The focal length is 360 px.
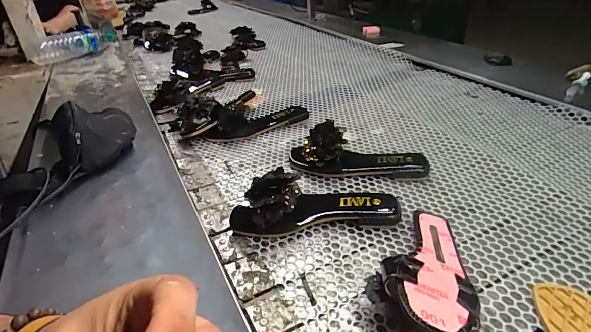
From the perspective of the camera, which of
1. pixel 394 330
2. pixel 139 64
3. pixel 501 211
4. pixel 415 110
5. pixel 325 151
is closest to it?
pixel 394 330

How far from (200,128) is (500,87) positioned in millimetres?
783

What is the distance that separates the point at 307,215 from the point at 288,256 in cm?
7.0

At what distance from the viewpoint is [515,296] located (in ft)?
1.37

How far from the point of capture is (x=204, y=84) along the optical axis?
1142 mm

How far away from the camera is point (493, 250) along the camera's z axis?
483 mm

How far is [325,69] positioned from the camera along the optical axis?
47.10 inches

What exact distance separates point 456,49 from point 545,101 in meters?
0.49

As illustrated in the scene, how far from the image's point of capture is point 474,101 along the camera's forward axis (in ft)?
2.98

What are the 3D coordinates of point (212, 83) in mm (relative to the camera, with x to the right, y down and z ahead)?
(-258, -258, 1113)

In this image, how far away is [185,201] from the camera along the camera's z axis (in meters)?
0.56

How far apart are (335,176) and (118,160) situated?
16.17 inches

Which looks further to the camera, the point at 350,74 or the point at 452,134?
the point at 350,74

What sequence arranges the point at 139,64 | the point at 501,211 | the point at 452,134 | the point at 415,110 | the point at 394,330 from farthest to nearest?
the point at 139,64
the point at 415,110
the point at 452,134
the point at 501,211
the point at 394,330

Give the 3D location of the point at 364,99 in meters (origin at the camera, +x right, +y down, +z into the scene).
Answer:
(0.193, -0.185, 0.996)

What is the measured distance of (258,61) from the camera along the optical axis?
4.636 ft

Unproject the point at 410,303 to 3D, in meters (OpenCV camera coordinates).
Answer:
(0.108, 0.130, 0.336)

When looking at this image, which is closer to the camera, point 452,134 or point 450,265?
point 450,265

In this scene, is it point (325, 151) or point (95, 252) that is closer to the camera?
point (95, 252)

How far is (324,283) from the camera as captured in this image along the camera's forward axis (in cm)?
45.1

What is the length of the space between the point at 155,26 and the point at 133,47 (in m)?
0.22

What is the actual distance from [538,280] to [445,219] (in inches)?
5.28

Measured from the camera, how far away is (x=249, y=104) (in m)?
1.03
